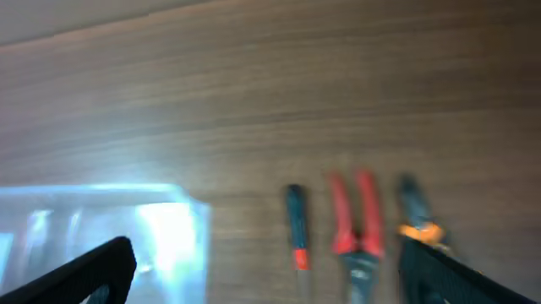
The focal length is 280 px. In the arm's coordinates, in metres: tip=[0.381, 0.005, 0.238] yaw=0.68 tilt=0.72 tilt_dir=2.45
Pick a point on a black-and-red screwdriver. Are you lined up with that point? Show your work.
Black-and-red screwdriver: pixel (295, 228)
Spot straight below the gripper: (303, 236)
Gap right in the image: about -0.008 m
Gap up in the image: about 0.009 m
Image right, in the arm's axes = (cos(yaw), sin(yaw)) = (cos(0.68), sin(0.68)) = (0.778, 0.629)
Image up, in the arm's axes = (-sin(yaw), cos(yaw)) = (-0.629, 0.778)
Move = gap right * image right + gap up * image up = -0.008 * (0.778, 0.629) + 0.009 * (-0.629, 0.778) = (-0.012, 0.002) m
New position = tip + move = (0.381, 0.005) + (-0.012, 0.002) = (0.369, 0.007) m
Length of the move = sqrt((-0.012)^2 + 0.002^2) = 0.012 m
Lined up (within 0.02 m)? 0.012 < 0.02, so yes
